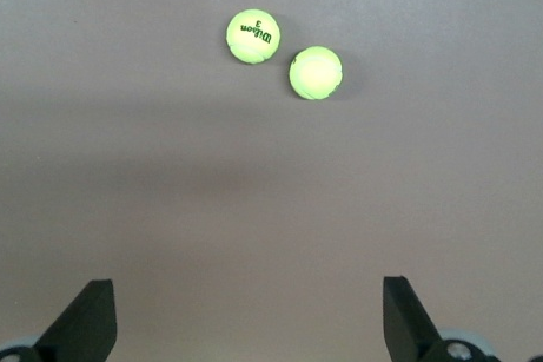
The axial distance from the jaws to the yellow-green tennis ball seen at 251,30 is 41.1 cm.
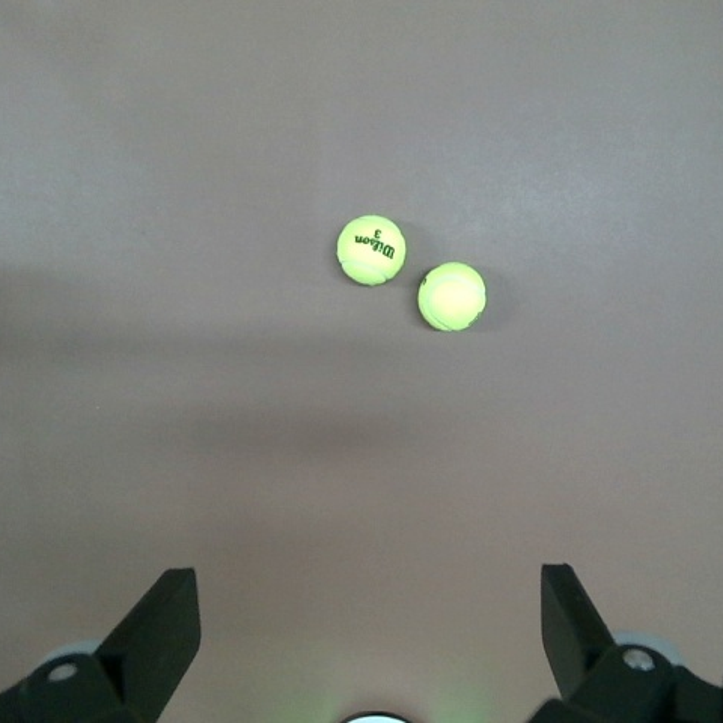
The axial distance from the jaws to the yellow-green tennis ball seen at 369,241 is 40.9 cm.
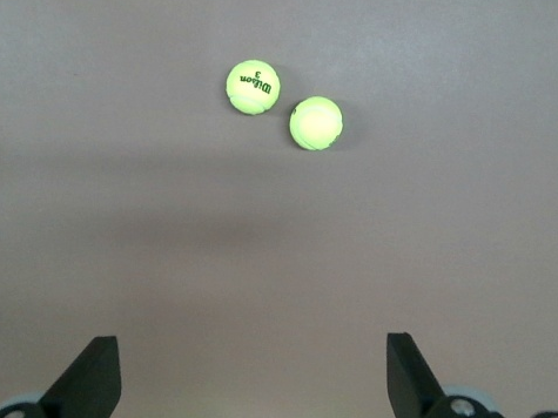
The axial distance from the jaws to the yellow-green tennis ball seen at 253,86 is 40.9 cm.
